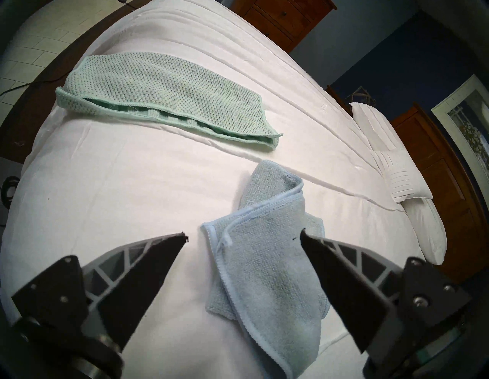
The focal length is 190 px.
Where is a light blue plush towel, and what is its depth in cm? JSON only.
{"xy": [264, 264], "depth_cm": 14.1}
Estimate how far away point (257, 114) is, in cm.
29.5
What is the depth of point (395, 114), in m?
1.71
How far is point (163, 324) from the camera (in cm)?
10.0
